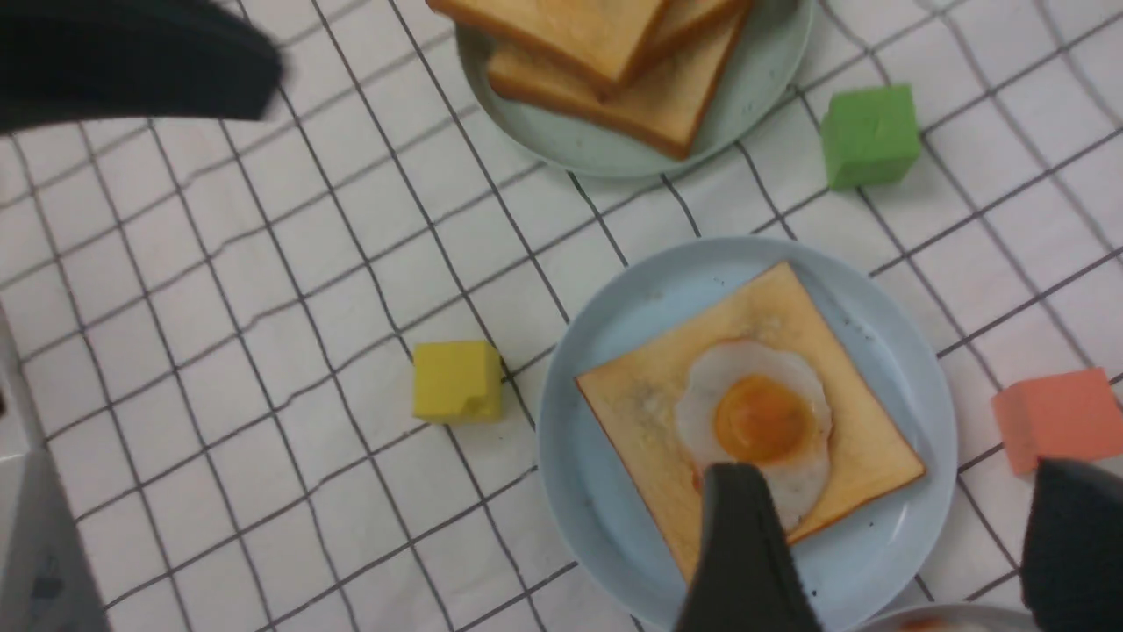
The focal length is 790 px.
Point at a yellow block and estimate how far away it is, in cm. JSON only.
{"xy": [458, 371], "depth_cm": 37.8}
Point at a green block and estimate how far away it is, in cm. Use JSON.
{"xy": [871, 134], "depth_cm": 37.5}
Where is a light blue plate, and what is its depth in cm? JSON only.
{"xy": [860, 560], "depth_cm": 36.2}
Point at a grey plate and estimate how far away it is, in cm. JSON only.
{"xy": [567, 141], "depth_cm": 43.4}
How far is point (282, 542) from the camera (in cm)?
40.5
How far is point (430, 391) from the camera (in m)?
0.378
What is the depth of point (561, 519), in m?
0.371
